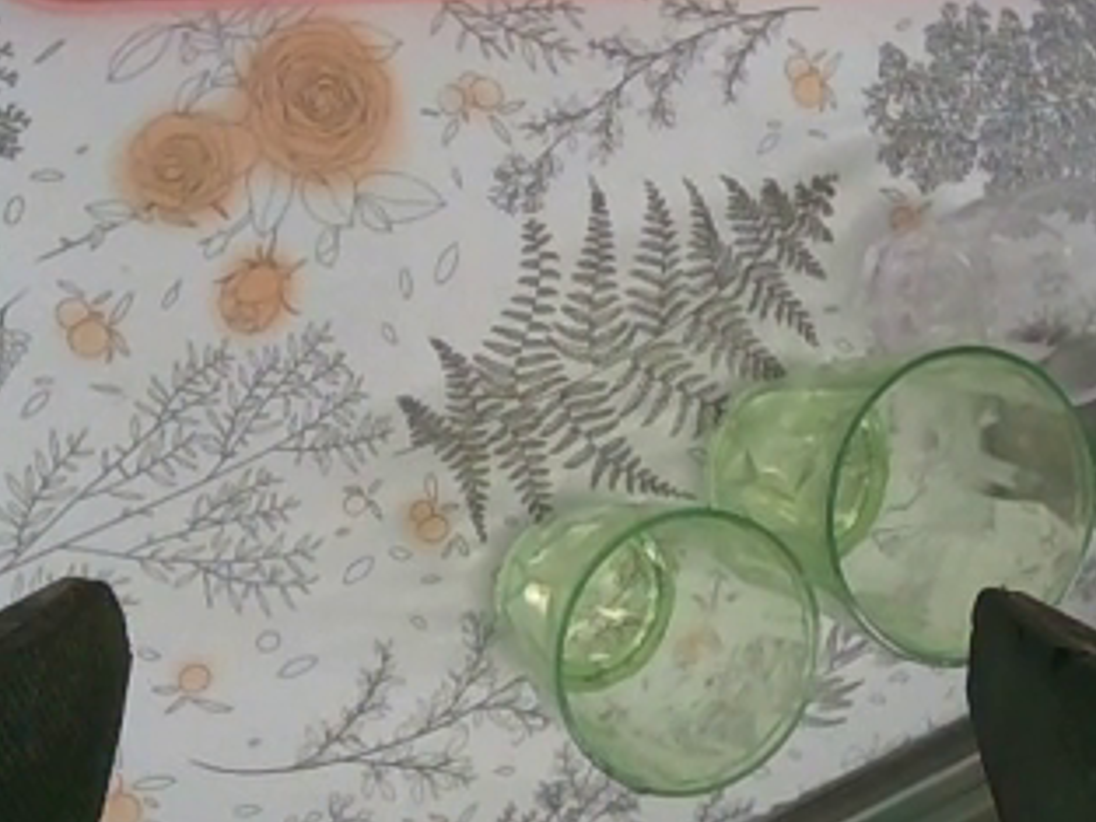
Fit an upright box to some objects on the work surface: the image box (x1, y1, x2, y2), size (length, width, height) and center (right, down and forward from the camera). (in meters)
1. clear drinking glass: [497, 504, 816, 794], [0.076, 0.072, 0.079], [0.022, 0.059, 0.379] m

